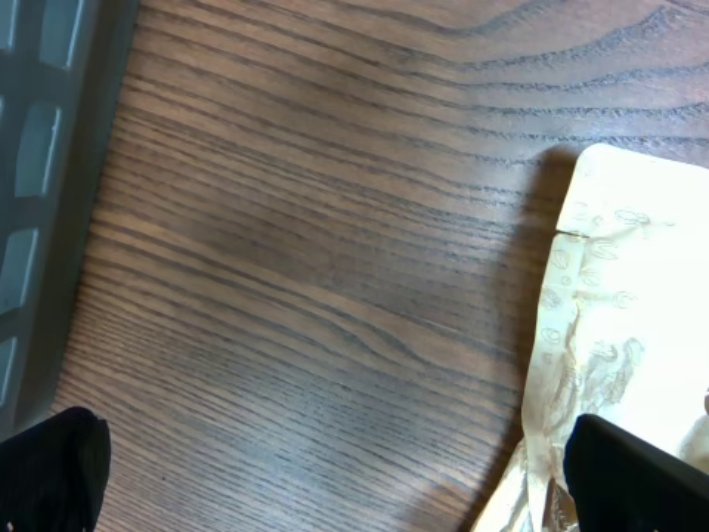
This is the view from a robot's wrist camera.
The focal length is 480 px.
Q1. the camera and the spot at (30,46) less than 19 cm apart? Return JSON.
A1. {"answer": true}

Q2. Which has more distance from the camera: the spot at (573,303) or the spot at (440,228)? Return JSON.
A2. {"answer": "spot at (440,228)"}

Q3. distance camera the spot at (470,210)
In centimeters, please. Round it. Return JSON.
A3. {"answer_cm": 17}

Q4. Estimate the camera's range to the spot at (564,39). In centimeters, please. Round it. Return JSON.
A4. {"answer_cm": 16}

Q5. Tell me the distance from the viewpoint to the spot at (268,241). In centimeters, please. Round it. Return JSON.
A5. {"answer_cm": 18}

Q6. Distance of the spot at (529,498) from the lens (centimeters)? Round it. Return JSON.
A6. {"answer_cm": 17}

